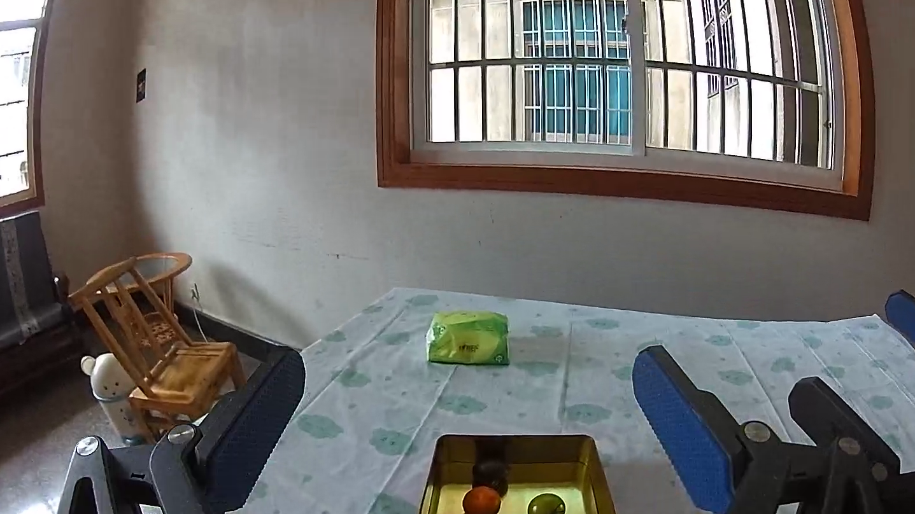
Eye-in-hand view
Prompt: Judging by the image, how wide do you think the green tissue pack is?
Response: 8.8 cm.

Prompt: How much does the green tissue pack measure along its longest side?
Response: 13.2 cm.

